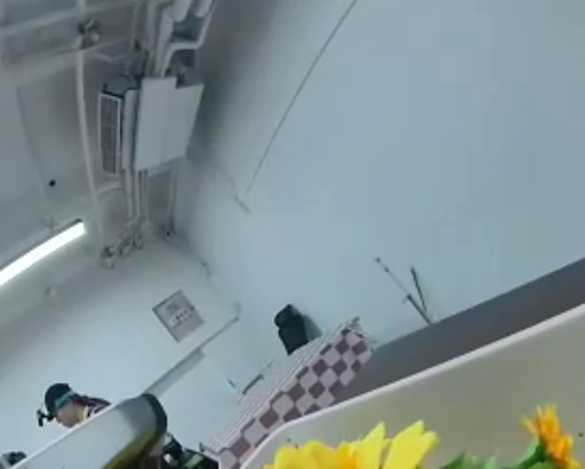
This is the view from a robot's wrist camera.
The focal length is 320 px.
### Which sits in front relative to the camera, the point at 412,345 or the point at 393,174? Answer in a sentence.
I'd say the point at 412,345.

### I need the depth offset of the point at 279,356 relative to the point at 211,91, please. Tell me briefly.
by 1.33 m

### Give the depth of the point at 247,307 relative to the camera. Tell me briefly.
4.15 m or so.

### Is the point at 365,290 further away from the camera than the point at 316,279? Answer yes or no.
no

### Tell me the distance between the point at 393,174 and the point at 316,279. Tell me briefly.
approx 1.29 m

